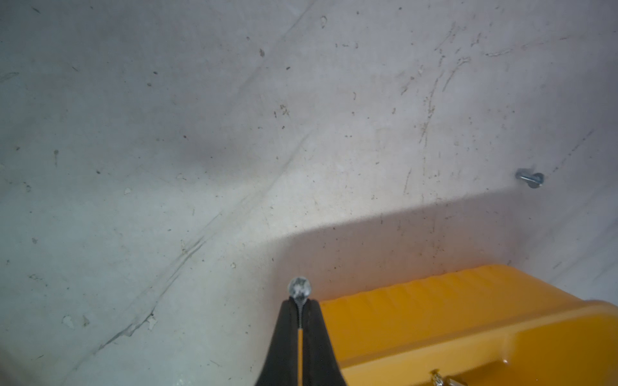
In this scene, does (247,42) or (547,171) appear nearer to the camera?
(247,42)

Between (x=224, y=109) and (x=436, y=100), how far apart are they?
0.143 m

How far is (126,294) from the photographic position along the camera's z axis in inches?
6.13

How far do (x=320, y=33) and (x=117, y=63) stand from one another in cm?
11.8

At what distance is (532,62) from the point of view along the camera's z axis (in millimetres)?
153

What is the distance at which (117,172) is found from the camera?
0.136 meters

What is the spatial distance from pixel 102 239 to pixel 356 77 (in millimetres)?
196

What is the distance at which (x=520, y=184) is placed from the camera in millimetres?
177

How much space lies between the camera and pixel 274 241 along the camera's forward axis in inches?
6.32

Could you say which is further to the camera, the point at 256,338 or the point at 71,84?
the point at 256,338

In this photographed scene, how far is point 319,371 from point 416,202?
0.142 meters

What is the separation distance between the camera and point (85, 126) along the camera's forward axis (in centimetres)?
12.8

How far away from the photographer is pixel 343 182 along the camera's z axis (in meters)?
0.157

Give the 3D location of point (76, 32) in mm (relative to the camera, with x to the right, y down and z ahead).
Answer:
(-123, -80, 117)

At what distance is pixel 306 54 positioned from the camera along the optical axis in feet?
0.439

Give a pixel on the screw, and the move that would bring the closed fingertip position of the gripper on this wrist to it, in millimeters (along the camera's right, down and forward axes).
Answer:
[300, 287], offset (-2, -12, -3)

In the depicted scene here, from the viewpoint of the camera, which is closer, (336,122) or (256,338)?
(336,122)

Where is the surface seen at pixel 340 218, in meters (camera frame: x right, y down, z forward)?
(0.028, 0.020, 0.163)
